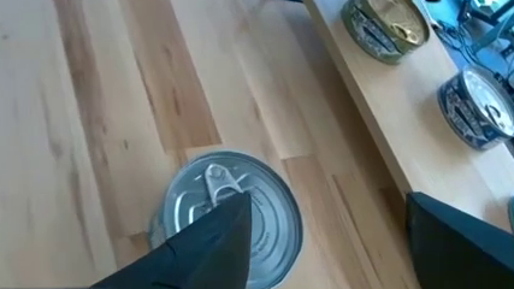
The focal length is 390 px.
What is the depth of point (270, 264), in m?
0.219
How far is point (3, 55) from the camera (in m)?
0.226
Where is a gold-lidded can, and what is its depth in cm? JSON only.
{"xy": [388, 25], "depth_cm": 35.4}
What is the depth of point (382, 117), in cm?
33.1
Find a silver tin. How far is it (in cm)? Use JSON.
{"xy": [478, 108], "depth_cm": 37.1}
